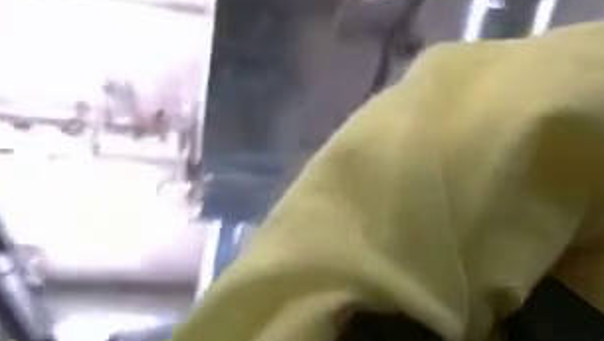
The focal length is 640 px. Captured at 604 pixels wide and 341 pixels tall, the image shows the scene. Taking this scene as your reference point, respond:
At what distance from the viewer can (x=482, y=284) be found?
74 millimetres

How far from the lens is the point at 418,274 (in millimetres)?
72

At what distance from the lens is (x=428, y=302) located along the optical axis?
71 mm

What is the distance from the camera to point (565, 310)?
7.5 cm

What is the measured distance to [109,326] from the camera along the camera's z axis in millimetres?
3467

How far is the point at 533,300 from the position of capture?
78 millimetres

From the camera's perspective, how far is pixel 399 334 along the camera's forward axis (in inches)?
2.80
